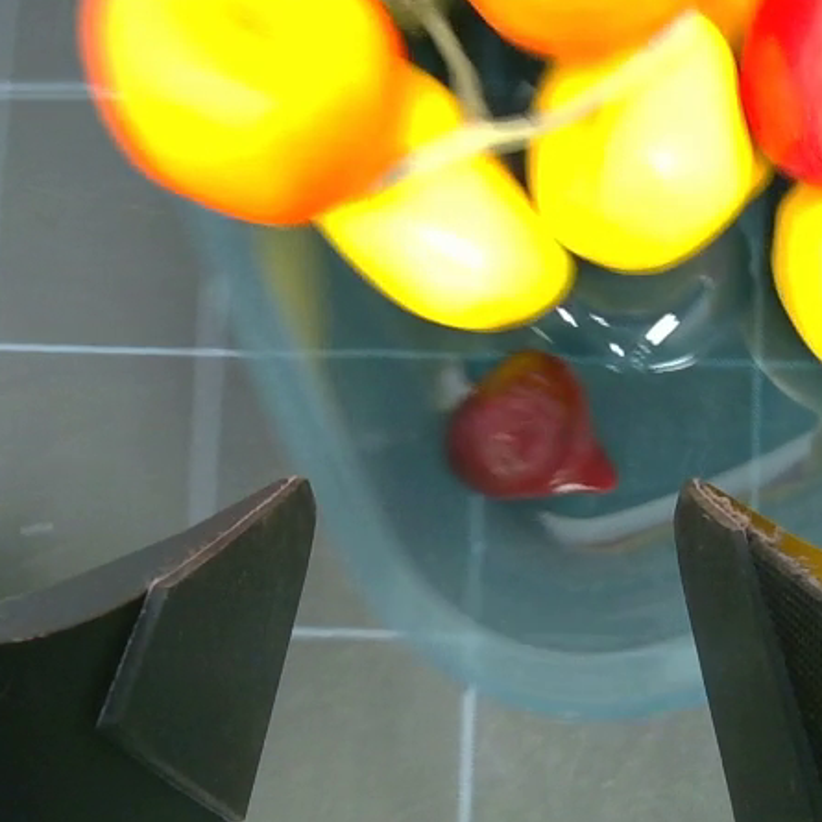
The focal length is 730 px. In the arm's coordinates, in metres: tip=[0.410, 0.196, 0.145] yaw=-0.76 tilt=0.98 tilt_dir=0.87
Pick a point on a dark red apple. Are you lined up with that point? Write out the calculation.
Dark red apple: at (519, 435)
Going straight down, the gripper lands at: (517, 497)
Gap right in the picture ≈ 0.001 m
Gap up in the picture ≈ 0.020 m
Picture right, in the arm's axes = (cos(yaw), sin(yaw)) = (cos(-0.76), sin(-0.76)) = (0.725, -0.689)
Picture up, in the arm's axes = (-sin(yaw), cos(yaw)) = (0.689, 0.725)
Move = gap right × picture right + gap up × picture up = 0.001 × (0.725, -0.689) + 0.020 × (0.689, 0.725) = (0.015, 0.014) m
Goal = tip + move = (0.410, 0.196) + (0.015, 0.014) = (0.425, 0.210) m
Length of the move = √(0.015² + 0.014²) = 0.021 m
Lined up (within 0.02 m)? 0.021 ≥ 0.02, so no
